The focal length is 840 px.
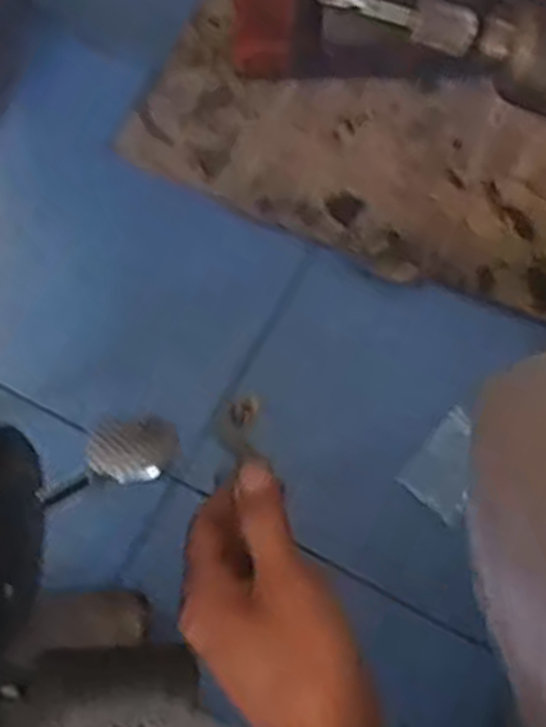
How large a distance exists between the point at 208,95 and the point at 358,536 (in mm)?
535

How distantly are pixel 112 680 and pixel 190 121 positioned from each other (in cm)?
67.6

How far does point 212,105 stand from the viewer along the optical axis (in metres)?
0.98

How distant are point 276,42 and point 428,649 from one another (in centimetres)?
64.8

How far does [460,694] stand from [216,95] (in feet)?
2.26

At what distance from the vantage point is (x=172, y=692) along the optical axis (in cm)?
45.3

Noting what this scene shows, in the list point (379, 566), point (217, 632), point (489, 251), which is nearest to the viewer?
point (217, 632)

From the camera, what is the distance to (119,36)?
99.5 centimetres

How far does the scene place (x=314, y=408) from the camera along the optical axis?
84.1 centimetres

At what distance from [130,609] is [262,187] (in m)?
0.47

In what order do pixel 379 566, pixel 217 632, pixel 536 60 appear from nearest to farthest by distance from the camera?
1. pixel 536 60
2. pixel 217 632
3. pixel 379 566

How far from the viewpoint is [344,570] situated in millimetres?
792

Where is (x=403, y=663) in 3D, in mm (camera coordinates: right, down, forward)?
(118, 267, 768)

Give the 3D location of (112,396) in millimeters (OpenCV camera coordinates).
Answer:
(-156, 30, 836)

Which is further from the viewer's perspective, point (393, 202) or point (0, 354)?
point (393, 202)

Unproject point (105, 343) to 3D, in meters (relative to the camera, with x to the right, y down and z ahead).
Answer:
(-0.163, -0.022, 0.832)

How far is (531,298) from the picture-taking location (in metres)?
0.86

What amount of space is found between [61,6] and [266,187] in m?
0.32

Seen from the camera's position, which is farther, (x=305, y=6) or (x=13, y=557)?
(x=305, y=6)

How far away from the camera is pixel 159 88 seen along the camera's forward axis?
0.98 meters

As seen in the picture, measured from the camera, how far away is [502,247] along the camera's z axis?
922 mm

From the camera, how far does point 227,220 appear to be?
91.8 cm

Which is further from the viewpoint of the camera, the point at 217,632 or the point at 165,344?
the point at 165,344
